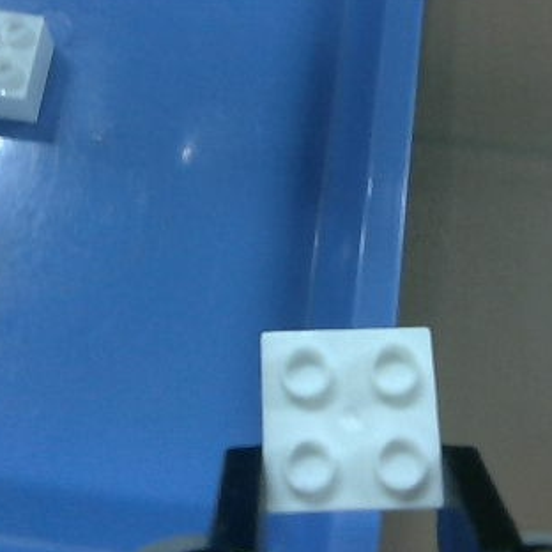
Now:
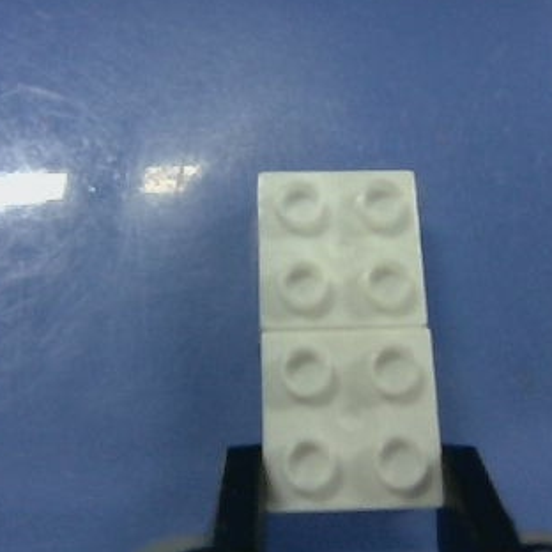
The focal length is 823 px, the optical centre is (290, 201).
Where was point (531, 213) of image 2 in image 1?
[135, 51]
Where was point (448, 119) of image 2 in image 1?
out of view
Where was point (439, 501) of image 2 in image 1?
on the gripper
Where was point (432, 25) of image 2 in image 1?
out of view
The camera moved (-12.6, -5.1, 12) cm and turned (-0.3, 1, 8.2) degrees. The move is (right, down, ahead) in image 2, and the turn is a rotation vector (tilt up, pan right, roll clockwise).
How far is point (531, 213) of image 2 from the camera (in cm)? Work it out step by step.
Match in image 1: (135, 51)
Lens distortion: small
With the camera's turn undone = (135, 51) rotated by (0.3, -1, -8.2) degrees = (100, 71)
Shift in x = 100 − 531 = -431 px
Pixels from centre = 100 − 290 = -190 px
Depth = (focal length × move right − pixels from centre × move ahead) ÷ shift = (823 × (-12.6) − (-190) × 12) ÷ (-431) = (-10369.8 − (-2280)) ÷ (-431) = -8089.8 ÷ (-431) = 18.8 cm
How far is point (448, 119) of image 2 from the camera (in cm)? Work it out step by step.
Match in image 1: out of view, so can't triangulate
Estimated depth ≈ 19.4 cm
